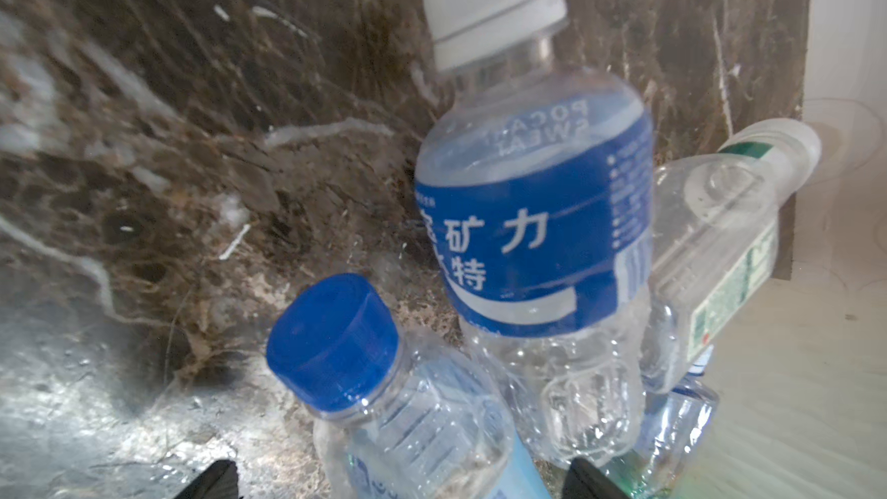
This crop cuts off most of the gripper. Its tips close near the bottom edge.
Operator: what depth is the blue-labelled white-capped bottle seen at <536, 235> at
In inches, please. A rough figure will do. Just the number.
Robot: 3
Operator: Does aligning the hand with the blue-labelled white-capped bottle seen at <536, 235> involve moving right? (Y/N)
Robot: Y
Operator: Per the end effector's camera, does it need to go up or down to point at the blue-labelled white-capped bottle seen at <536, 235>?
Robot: up
